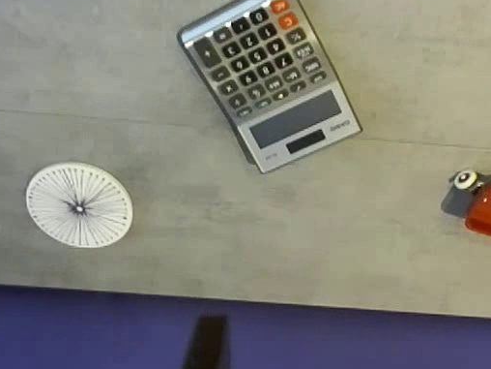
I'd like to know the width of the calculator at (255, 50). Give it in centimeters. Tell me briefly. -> Somewhere near 10.2cm.
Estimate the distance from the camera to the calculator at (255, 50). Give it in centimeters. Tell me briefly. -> Roughly 58.1cm from the viewpoint.
